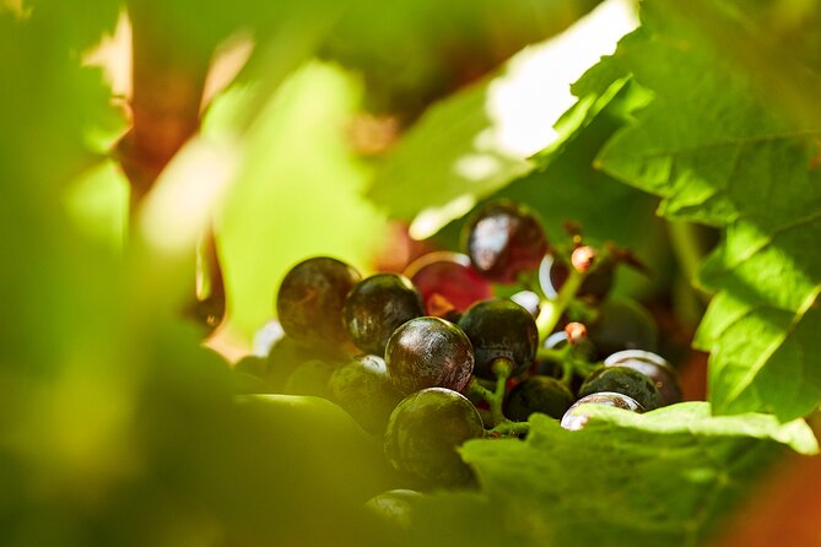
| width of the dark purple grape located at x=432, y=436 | 1.3 cm |
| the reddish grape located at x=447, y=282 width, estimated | 1.6 cm |
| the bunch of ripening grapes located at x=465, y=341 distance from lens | 19.8 cm |
